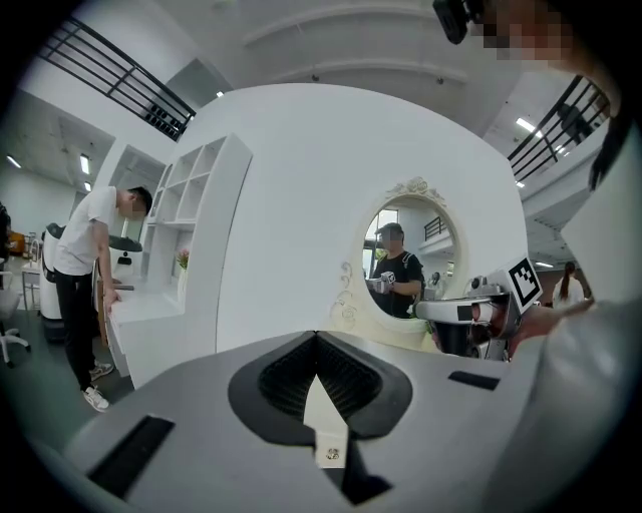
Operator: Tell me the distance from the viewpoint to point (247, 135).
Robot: Roughly 103.8 centimeters.
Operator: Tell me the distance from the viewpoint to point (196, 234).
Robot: Roughly 69.1 centimeters.
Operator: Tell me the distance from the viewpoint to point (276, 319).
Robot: Roughly 76.9 centimeters.
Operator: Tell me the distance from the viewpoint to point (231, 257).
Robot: Roughly 89.0 centimeters.
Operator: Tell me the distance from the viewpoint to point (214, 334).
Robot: Roughly 84.6 centimeters.
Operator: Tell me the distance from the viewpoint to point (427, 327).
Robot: Roughly 54.2 centimeters.
